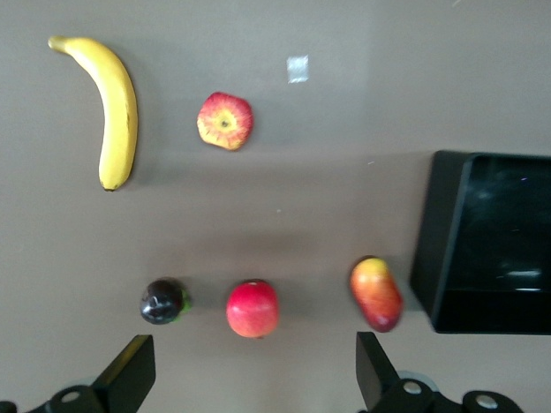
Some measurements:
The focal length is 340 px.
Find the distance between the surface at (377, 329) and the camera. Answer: Maybe 50.8 cm.
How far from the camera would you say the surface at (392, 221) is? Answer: 50.7 cm.
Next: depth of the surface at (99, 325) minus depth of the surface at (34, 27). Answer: Close to 11.7 cm.
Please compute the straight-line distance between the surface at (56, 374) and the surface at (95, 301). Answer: Just about 15.8 cm.
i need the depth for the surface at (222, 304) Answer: It's 53.3 cm away.
